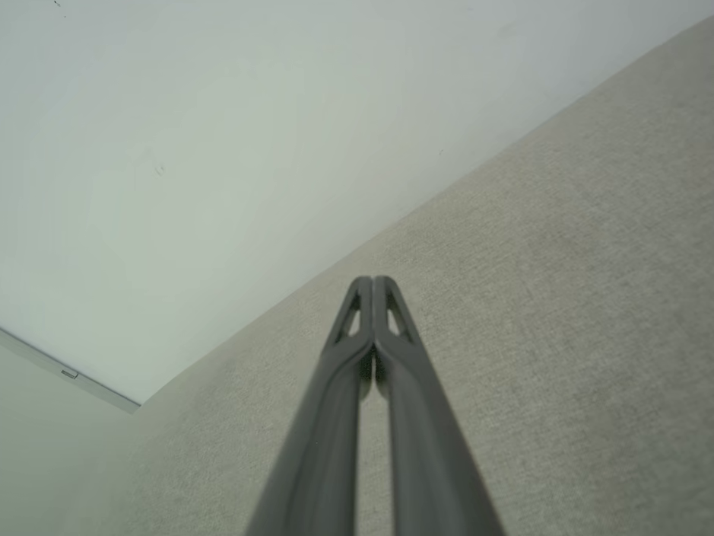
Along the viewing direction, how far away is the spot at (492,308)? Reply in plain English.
The spot at (492,308) lies at roughly 0.246 metres from the camera.
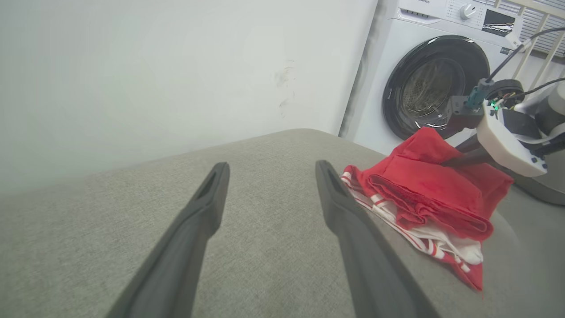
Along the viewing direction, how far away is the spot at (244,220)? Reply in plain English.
The spot at (244,220) lies at roughly 0.242 metres from the camera.
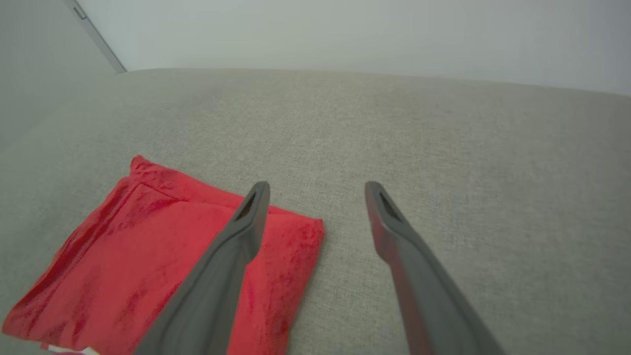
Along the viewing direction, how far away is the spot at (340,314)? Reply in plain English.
The spot at (340,314) lies at roughly 0.175 metres from the camera.
